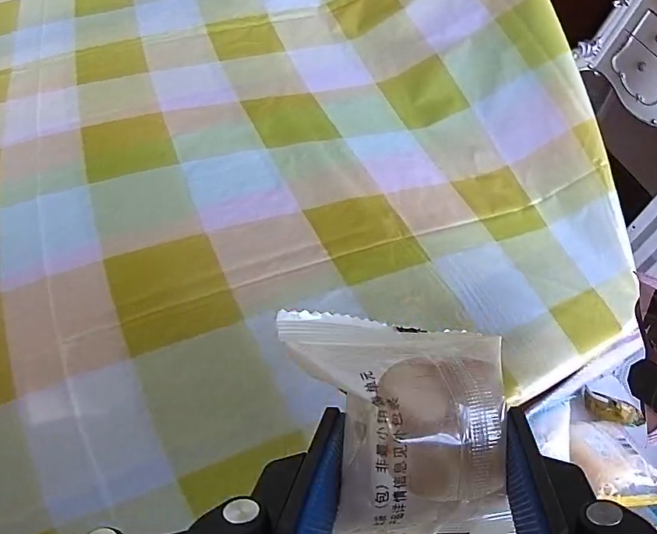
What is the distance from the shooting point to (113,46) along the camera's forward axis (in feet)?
1.096

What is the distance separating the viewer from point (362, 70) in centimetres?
37.3

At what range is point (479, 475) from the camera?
0.327 feet

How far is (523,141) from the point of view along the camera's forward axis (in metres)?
0.333

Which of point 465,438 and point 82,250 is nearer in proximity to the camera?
point 465,438

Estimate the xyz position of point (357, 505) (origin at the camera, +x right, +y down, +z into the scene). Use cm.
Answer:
(0.5, 5.3, 9.9)

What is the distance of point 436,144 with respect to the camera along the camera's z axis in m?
0.343

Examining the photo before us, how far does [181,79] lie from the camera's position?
32.5 cm

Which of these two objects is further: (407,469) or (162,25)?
(162,25)

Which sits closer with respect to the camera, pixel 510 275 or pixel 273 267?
pixel 273 267

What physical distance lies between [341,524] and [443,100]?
0.329 metres

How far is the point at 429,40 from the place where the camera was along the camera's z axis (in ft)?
1.186

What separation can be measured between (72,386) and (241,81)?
0.246 meters

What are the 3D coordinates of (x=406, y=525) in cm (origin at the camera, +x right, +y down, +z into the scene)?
(1.6, 5.9, 9.8)

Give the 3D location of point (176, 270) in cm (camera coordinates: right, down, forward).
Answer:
(-7.5, 0.1, 22.7)

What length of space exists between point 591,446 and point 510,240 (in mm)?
185

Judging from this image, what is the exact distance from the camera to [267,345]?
0.214 metres

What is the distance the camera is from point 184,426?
0.598 feet

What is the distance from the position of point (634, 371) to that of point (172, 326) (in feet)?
0.700

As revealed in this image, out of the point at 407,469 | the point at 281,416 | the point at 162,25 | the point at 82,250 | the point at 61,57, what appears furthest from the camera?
the point at 162,25

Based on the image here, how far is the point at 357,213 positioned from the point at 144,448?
174mm

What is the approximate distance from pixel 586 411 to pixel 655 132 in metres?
1.580

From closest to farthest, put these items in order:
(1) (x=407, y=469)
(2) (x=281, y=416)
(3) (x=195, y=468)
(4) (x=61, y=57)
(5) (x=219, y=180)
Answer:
(1) (x=407, y=469), (3) (x=195, y=468), (2) (x=281, y=416), (5) (x=219, y=180), (4) (x=61, y=57)
